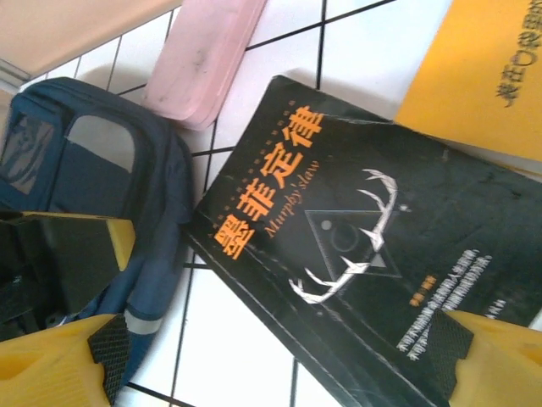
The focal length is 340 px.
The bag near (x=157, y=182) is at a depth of 10.5 inches.
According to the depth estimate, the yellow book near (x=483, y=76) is 7.0 inches from the camera.
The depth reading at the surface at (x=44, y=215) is 6.9 inches.
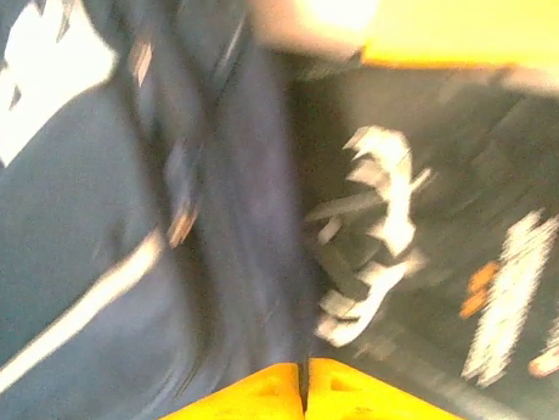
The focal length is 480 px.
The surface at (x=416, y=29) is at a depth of 7.4 inches.
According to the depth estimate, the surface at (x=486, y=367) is 7.2 inches from the camera.
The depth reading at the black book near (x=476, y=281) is 7.2 inches.
